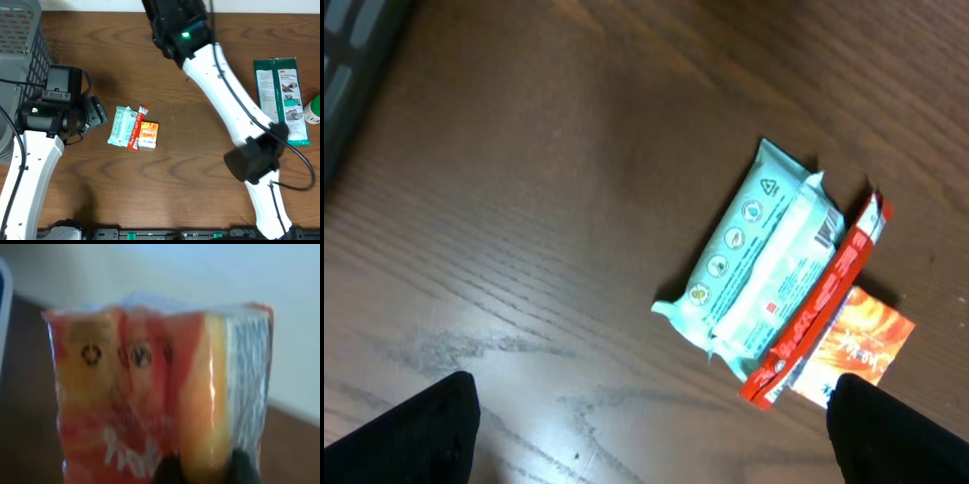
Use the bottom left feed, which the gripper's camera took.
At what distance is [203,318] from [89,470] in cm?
5.0

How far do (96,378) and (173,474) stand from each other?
3.3cm

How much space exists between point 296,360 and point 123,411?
1.376ft

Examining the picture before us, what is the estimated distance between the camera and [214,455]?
87 millimetres

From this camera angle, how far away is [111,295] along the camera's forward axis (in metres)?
0.419

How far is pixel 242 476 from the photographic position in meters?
0.082

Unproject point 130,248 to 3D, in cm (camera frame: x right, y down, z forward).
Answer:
(-2.2, -8.9, 36.1)

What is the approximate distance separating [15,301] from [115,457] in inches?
13.52

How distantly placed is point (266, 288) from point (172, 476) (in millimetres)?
326

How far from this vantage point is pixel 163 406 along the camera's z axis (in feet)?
0.318

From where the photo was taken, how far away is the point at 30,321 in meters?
0.427

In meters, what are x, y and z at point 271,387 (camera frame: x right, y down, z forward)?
(0.133, 0.027, 0.557)

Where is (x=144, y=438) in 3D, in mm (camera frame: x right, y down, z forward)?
(-3, 16, 104)

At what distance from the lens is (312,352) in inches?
18.82

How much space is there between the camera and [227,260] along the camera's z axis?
360 mm

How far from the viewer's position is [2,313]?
1.060ft

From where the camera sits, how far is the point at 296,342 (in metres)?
0.462
